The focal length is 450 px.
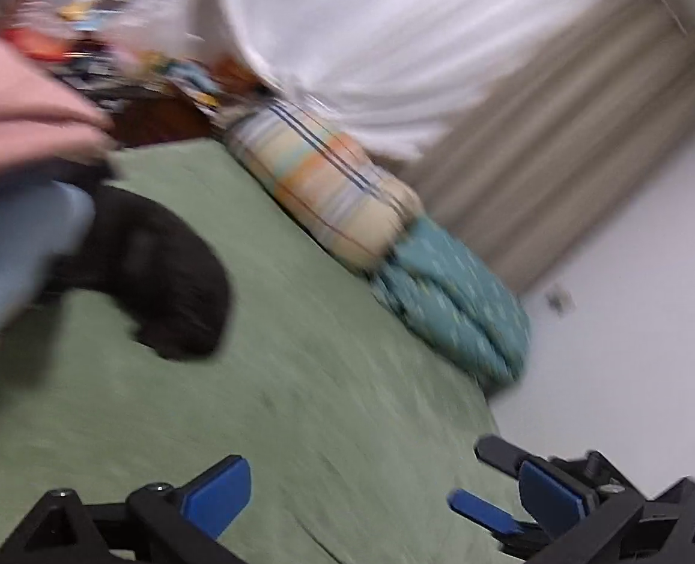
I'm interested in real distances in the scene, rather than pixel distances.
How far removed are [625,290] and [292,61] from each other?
1686 mm

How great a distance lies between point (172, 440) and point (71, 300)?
7.85 inches

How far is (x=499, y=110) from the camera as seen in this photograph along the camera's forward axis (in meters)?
1.750

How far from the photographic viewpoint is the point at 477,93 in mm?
1777

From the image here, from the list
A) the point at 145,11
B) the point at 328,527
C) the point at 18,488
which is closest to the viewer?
the point at 18,488

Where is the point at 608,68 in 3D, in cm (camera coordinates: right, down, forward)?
(115.2, -105.0, 163.5)

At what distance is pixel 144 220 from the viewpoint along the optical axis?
0.525 metres

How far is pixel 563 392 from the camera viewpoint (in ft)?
4.784

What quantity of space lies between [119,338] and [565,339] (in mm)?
1668

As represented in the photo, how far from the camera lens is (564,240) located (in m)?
1.916

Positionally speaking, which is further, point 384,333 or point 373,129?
point 373,129

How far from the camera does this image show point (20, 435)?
27.9 centimetres

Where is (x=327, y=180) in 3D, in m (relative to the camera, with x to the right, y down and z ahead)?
(-0.066, -0.326, 1.408)

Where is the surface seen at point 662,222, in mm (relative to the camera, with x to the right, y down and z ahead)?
(1406, -334, 1644)

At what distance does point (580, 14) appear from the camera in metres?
1.632

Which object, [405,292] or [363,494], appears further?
[405,292]

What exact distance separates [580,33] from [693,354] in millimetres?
1479

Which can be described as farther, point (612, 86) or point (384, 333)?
point (612, 86)

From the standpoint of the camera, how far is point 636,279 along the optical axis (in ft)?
5.086

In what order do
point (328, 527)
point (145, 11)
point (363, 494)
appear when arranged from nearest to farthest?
point (328, 527) → point (363, 494) → point (145, 11)

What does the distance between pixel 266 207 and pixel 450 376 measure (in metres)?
0.781

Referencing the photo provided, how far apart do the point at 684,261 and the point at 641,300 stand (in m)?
0.257

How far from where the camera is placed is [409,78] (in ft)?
5.767
